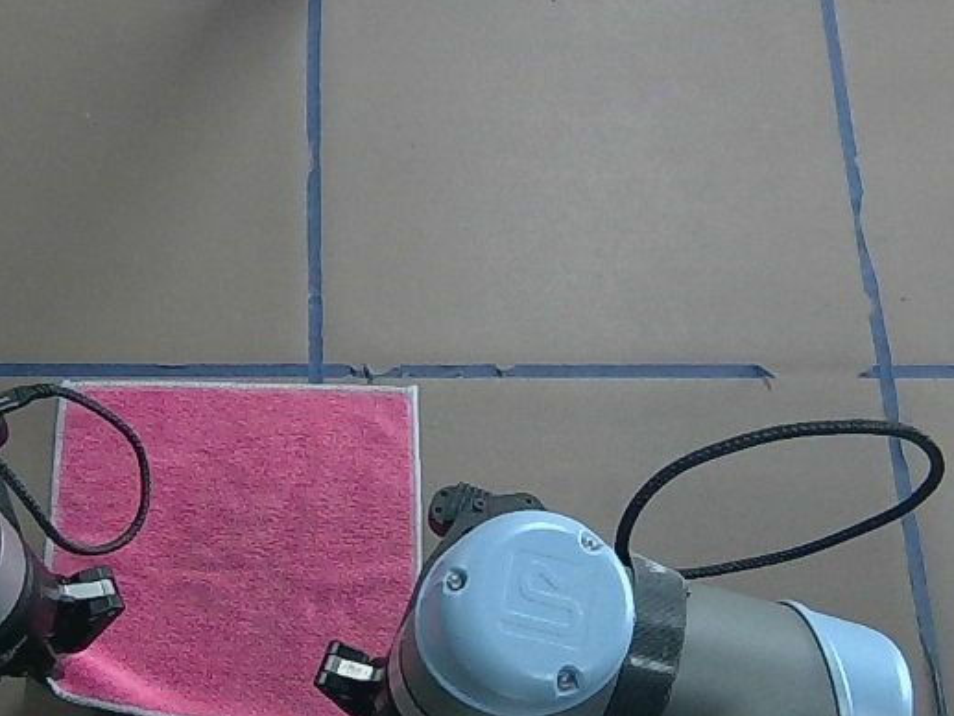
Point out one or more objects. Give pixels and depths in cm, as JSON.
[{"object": "pink towel white edge", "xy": [285, 523], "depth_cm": 85.3}]
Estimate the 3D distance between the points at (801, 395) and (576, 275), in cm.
17.8
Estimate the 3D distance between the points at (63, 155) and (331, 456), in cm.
31.5
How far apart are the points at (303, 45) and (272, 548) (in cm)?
41.1
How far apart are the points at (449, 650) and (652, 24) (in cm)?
71.1
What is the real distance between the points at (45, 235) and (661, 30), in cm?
50.0
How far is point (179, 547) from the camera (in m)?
0.850
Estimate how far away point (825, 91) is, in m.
0.985
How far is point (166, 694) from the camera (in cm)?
80.5
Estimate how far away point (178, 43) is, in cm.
99.0
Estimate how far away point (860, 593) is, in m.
0.845
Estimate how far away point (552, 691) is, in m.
0.471
